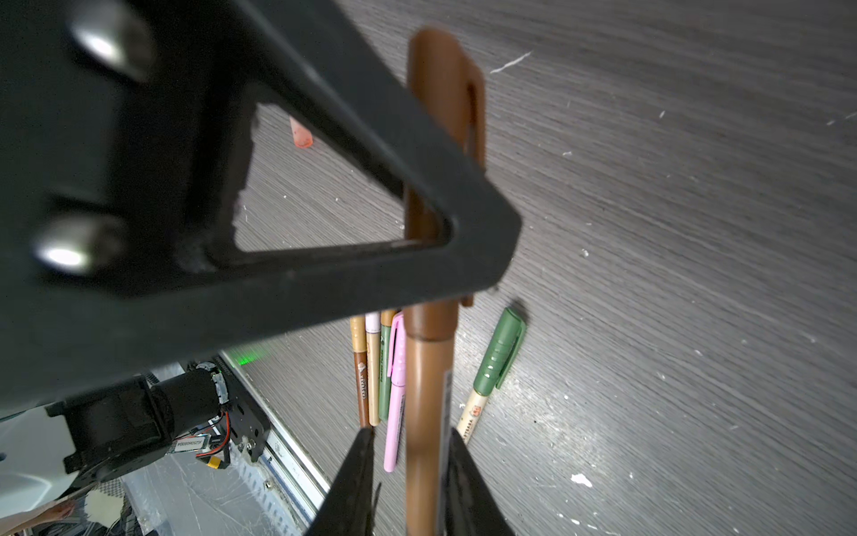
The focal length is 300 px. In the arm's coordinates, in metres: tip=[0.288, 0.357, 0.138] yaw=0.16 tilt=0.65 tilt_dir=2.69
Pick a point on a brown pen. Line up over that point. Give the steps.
Brown pen: pixel (361, 382)
Going straight down, the gripper lands at: (515, 334)
Error right in the picture ≈ -0.125 m
Error up in the picture ≈ -0.058 m
Picture right, in the arm's axes = (cos(yaw), sin(yaw)) = (cos(0.16), sin(0.16)) = (0.987, 0.159)
Picture up, in the arm's axes = (-sin(yaw), cos(yaw)) = (-0.159, 0.987)
Move = error right × picture right + error up × picture up = -0.125 × (0.987, 0.159) + (-0.058) × (-0.159, 0.987) = (-0.114, -0.077) m
Target = tip + move = (0.288, 0.357) + (-0.114, -0.077) = (0.174, 0.280) m
Distance to move = √((-0.114)² + (-0.077)²) = 0.138 m
Lined up before moving (within 0.02 m)? 0.138 ≥ 0.02, so no
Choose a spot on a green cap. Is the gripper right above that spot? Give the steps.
Green cap: pixel (510, 330)
Going straight down, the gripper lands at: (515, 334)
Error right in the picture ≈ 0.000 m
Error up in the picture ≈ 0.006 m
Picture right, in the arm's axes = (cos(yaw), sin(yaw)) = (cos(0.16), sin(0.16)) = (0.987, 0.159)
Picture up, in the arm's axes = (-sin(yaw), cos(yaw)) = (-0.159, 0.987)
Move = error right × picture right + error up × picture up = 0.000 × (0.987, 0.159) + 0.006 × (-0.159, 0.987) = (-0.001, 0.006) m
Target = tip + move = (0.288, 0.357) + (-0.001, 0.006) = (0.287, 0.363) m
Distance to move = √((-0.001)² + 0.006²) = 0.006 m
Lined up (within 0.02 m)? 0.006 < 0.02, so yes
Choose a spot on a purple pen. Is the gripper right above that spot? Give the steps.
Purple pen: pixel (394, 410)
Going straight down, the gripper lands at: (515, 334)
Error right in the picture ≈ -0.092 m
Error up in the picture ≈ -0.071 m
Picture right, in the arm's axes = (cos(yaw), sin(yaw)) = (cos(0.16), sin(0.16)) = (0.987, 0.159)
Picture up, in the arm's axes = (-sin(yaw), cos(yaw)) = (-0.159, 0.987)
Move = error right × picture right + error up × picture up = -0.092 × (0.987, 0.159) + (-0.071) × (-0.159, 0.987) = (-0.080, -0.085) m
Target = tip + move = (0.288, 0.357) + (-0.080, -0.085) = (0.208, 0.272) m
Distance to move = √((-0.080)² + (-0.085)²) = 0.117 m
Lined up (within 0.02 m)? 0.117 ≥ 0.02, so no
